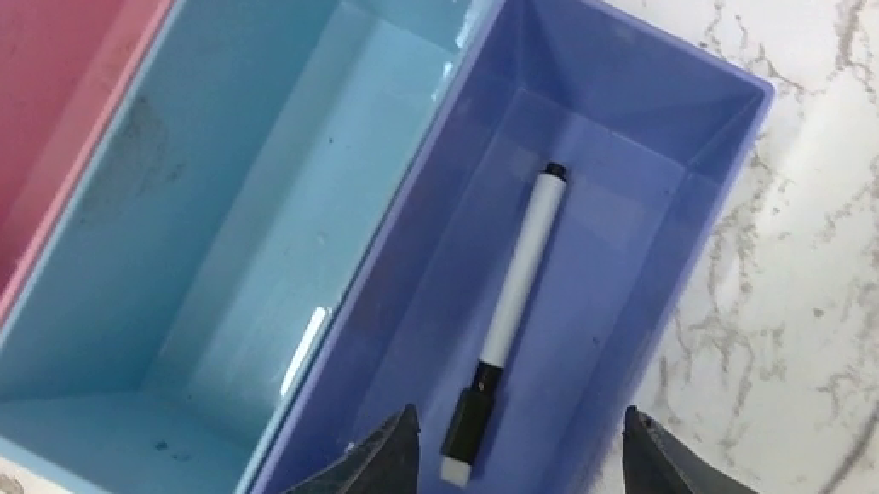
What's the distance between the gripper's fingertips and the violet-blue tray at pixel (709, 200), in millimetres?
82 mm
how much left or right till im lined up with the light blue tray at pixel (242, 266)
Give it in millimetres.
100 mm to the left
Please estimate how far the light blue tray at pixel (242, 266) lies ahead of the gripper tips along its pointing axis. Give it in millimetres.
93 mm
Should you shift left or right to be lined up with the pink tray at pixel (72, 45)?
left
Estimate the camera's range to the pink tray at pixel (72, 45). Give it in millimetres.
228 mm
